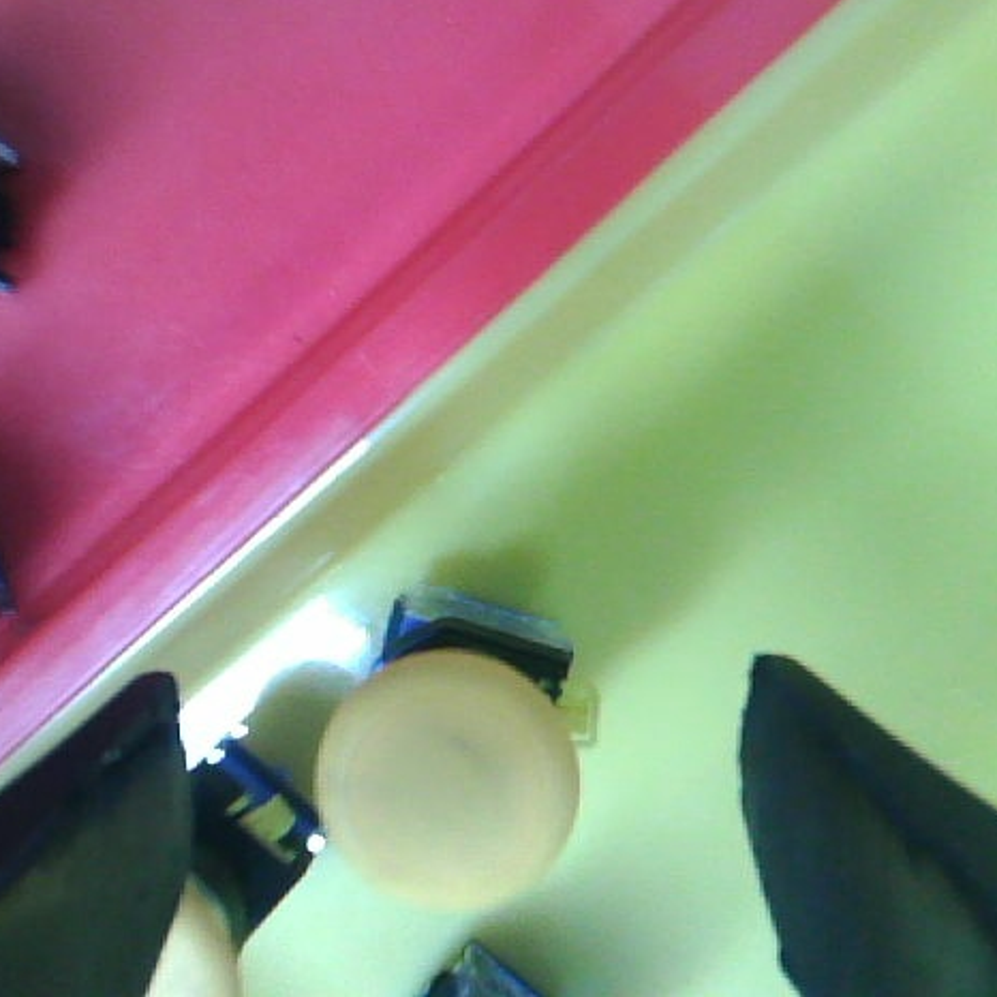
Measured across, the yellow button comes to 3.9 centimetres.
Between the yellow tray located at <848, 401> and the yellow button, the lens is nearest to the yellow button.
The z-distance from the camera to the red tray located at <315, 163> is 22.3 centimetres.
